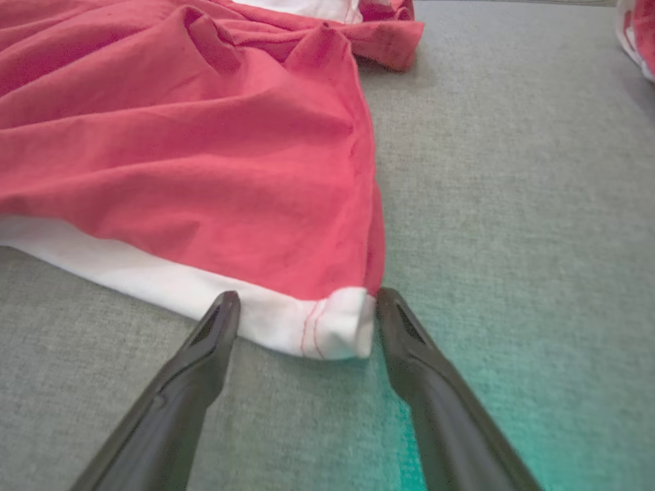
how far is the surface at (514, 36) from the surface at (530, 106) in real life 9.2 cm
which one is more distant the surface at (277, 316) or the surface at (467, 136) the surface at (467, 136)
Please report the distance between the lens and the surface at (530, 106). 17.2 cm
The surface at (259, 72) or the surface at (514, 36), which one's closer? the surface at (259, 72)
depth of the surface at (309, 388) 9.6 cm
